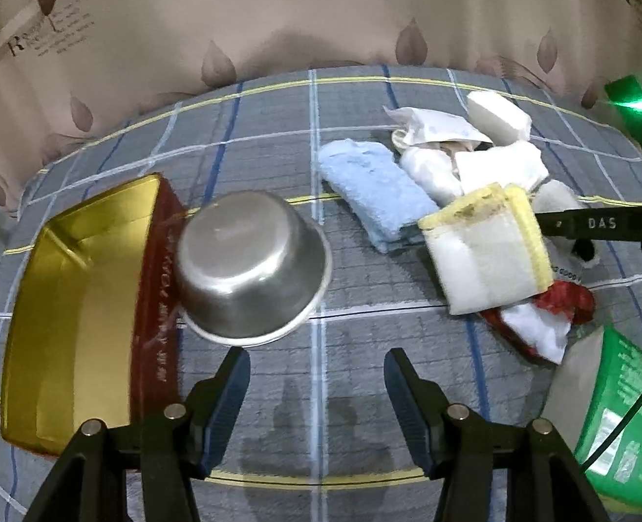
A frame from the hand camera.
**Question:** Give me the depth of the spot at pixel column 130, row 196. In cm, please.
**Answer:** About 24.0 cm from the camera.

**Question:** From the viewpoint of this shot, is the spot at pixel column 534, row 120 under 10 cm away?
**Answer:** no

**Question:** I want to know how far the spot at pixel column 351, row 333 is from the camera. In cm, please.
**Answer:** Depth: 18.9 cm.

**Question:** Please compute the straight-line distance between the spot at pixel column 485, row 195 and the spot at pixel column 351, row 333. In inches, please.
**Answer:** Around 4.7 in.

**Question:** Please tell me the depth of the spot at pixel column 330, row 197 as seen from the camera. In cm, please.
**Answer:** Roughly 25.8 cm.

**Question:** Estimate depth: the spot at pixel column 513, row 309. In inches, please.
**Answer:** Somewhere near 6.5 in.

